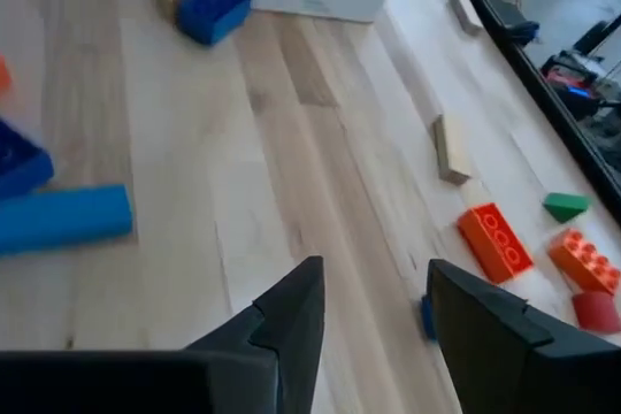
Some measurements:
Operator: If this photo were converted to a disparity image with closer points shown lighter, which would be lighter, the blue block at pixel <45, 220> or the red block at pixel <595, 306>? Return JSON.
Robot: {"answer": "the blue block"}
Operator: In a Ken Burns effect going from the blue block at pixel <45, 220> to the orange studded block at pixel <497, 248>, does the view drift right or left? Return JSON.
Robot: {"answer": "right"}
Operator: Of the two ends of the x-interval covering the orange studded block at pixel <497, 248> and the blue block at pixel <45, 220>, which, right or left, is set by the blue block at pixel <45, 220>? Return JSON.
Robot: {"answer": "left"}
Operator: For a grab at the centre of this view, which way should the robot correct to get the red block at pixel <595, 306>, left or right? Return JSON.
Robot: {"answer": "right"}
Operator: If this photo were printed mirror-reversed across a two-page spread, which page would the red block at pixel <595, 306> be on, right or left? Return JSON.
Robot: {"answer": "left"}
